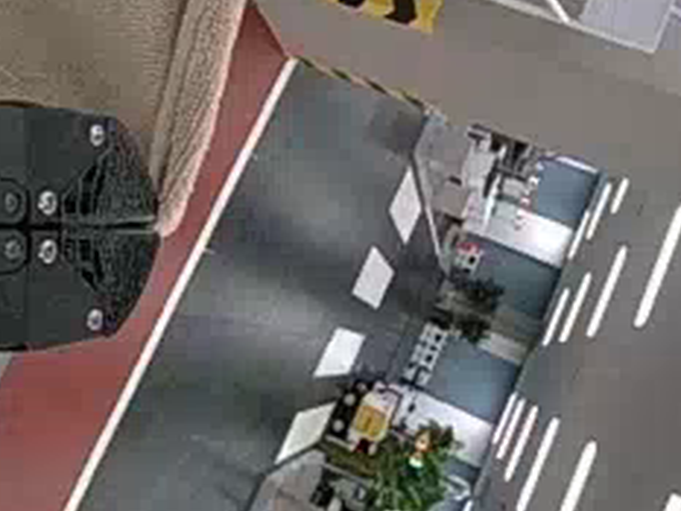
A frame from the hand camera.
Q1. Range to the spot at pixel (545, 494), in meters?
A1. 6.942 m

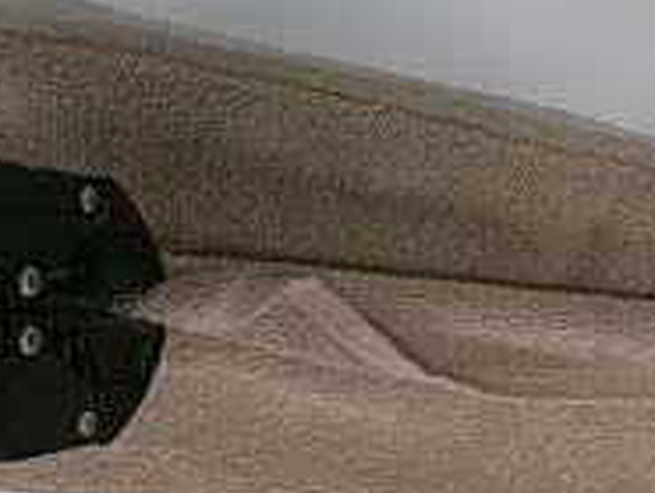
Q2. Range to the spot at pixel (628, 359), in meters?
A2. 0.251 m

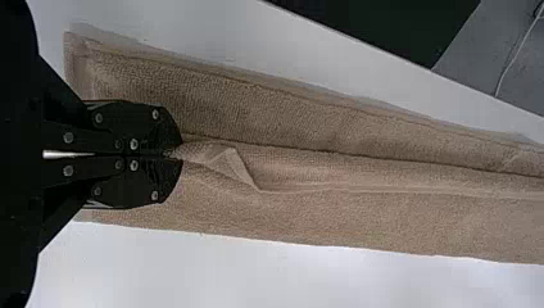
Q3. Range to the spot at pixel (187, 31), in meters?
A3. 0.176 m

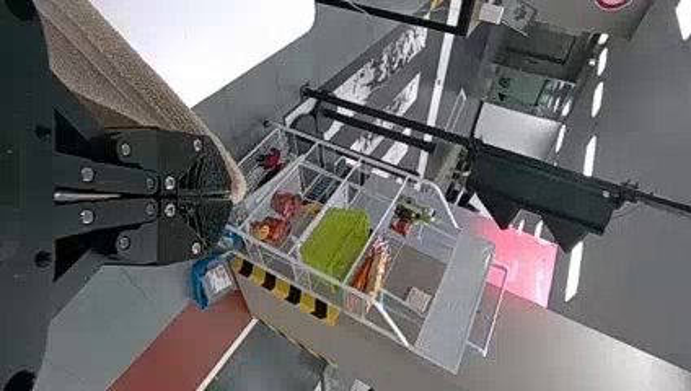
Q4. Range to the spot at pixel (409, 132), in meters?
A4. 5.129 m

